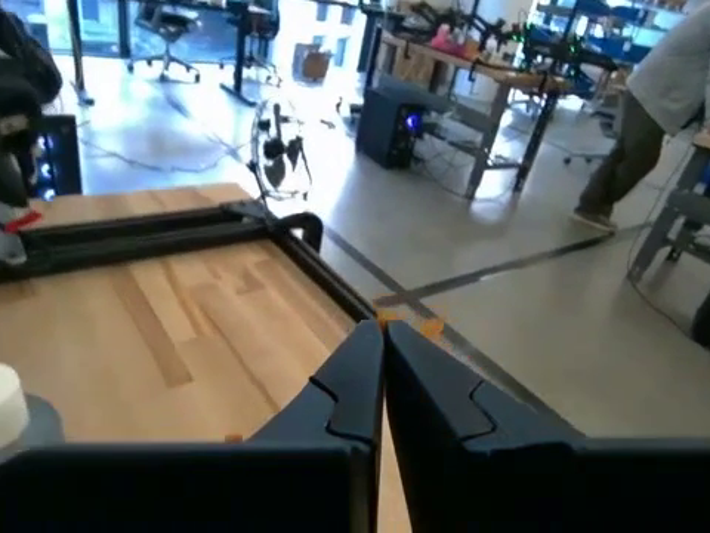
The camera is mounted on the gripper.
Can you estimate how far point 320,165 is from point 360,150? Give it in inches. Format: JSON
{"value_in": 20.5}
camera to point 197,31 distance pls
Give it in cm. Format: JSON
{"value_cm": 435.1}
